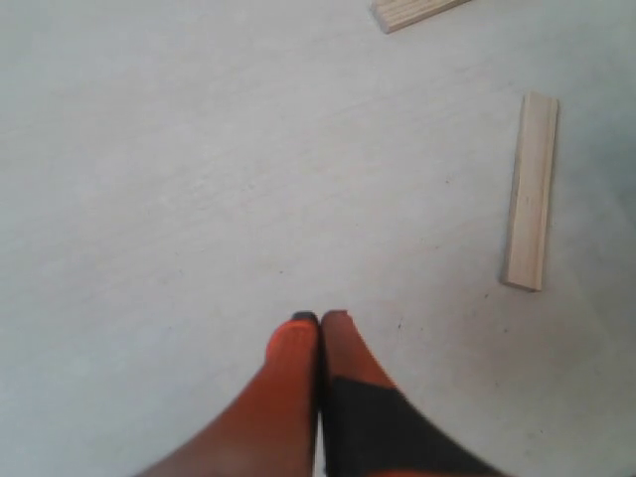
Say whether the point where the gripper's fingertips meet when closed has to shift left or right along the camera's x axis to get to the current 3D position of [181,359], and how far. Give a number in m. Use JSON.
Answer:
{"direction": "left", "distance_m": 0.059}

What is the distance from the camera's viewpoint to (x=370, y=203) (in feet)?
0.782

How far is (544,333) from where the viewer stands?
0.757 ft

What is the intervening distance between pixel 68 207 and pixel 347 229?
0.412 ft

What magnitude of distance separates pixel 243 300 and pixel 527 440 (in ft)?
0.454

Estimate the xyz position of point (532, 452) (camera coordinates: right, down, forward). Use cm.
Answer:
(9.4, 10.3, 21.5)

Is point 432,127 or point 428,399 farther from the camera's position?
point 432,127

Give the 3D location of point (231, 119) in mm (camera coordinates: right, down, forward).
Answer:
(-42, -48, 241)

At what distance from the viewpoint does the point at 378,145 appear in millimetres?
248

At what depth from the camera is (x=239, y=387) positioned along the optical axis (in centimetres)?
20.8

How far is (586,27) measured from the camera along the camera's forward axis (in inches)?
11.43

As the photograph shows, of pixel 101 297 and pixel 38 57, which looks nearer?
pixel 101 297

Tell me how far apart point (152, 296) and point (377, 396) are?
15.6cm

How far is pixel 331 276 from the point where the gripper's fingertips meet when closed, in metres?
0.107

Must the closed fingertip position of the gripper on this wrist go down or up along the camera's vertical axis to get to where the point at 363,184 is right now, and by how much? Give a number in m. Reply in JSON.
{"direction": "up", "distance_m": 0.048}

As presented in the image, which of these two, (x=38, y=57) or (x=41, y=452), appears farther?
(x=38, y=57)

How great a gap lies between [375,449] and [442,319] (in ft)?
0.559

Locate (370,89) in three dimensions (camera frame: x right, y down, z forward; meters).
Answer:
(0.028, -0.066, 0.256)

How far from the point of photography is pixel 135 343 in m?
0.206

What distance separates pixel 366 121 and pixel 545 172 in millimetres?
94

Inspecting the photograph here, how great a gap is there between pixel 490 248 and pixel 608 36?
159mm

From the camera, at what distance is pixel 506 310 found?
0.760ft

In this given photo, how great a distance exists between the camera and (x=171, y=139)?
0.767ft

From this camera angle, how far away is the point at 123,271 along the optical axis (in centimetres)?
21.4

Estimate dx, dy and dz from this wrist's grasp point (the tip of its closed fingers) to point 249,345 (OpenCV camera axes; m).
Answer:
(-0.031, 0.024, 0.093)
